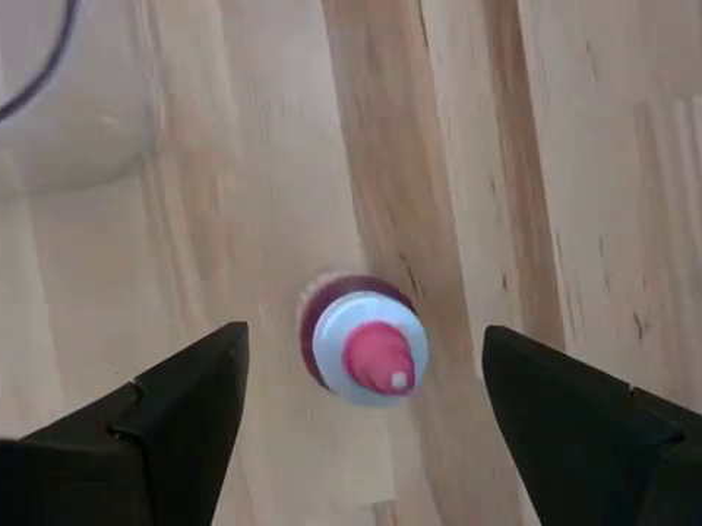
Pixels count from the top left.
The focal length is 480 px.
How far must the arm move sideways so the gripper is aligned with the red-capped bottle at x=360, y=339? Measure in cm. left by 0.4
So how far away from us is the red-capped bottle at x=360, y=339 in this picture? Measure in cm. 11.1
